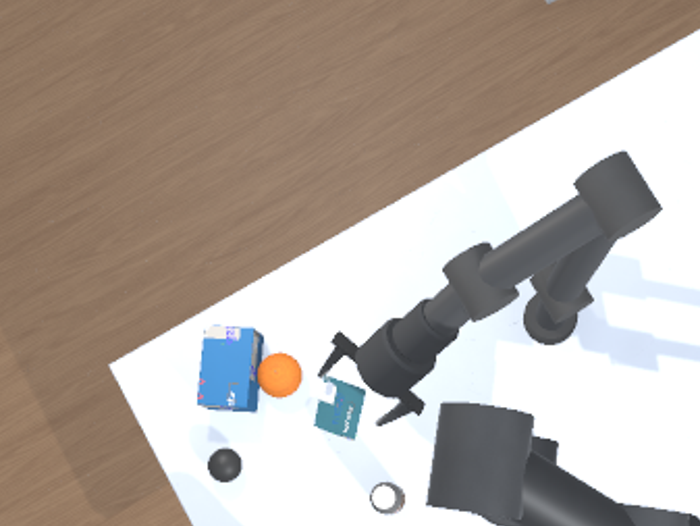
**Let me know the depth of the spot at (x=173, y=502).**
2.31 metres

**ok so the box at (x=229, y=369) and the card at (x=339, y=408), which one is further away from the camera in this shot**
the box

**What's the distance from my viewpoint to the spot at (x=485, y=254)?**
1.07 metres

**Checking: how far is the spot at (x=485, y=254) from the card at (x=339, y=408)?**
0.30 metres

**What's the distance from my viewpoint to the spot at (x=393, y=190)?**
2.43 metres

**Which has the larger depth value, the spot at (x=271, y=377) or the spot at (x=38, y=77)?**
the spot at (x=38, y=77)

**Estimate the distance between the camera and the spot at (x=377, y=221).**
1.56 metres

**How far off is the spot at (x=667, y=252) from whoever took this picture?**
1.50 metres

